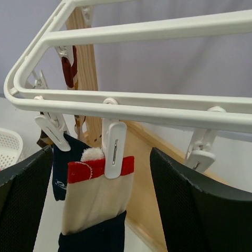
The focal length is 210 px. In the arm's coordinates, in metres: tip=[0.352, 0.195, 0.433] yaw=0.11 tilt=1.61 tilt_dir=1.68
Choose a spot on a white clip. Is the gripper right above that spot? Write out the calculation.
White clip: at (113, 149)
Spot straight below the gripper: (101, 154)
Gap right in the picture ≈ 0.009 m
Gap up in the picture ≈ 0.001 m
Picture right, in the arm's axes = (cos(yaw), sin(yaw)) = (cos(0.11), sin(0.11)) = (0.994, 0.110)
Picture up, in the arm's axes = (-sin(yaw), cos(yaw)) = (-0.110, 0.994)
Move = gap right × picture right + gap up × picture up = 0.009 × (0.994, 0.110) + 0.001 × (-0.110, 0.994) = (0.009, 0.002) m
Goal = tip + move = (0.352, 0.195) + (0.009, 0.002) = (0.361, 0.197) m
Length of the move = √(0.009² + 0.002²) = 0.009 m
Lined up (within 0.02 m)? 0.009 < 0.02, so yes
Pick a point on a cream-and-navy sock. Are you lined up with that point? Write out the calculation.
Cream-and-navy sock: at (93, 201)
Spot straight below the gripper: (101, 154)
Gap right in the picture ≈ -0.008 m
Gap up in the picture ≈ -0.024 m
Picture right, in the arm's axes = (cos(yaw), sin(yaw)) = (cos(0.11), sin(0.11)) = (0.994, 0.110)
Picture up, in the arm's axes = (-sin(yaw), cos(yaw)) = (-0.110, 0.994)
Move = gap right × picture right + gap up × picture up = -0.008 × (0.994, 0.110) + (-0.024) × (-0.110, 0.994) = (-0.005, -0.025) m
Goal = tip + move = (0.352, 0.195) + (-0.005, -0.025) = (0.347, 0.170) m
Length of the move = √((-0.005)² + (-0.025)²) = 0.025 m
Lined up (within 0.02 m)? 0.025 ≥ 0.02, so no
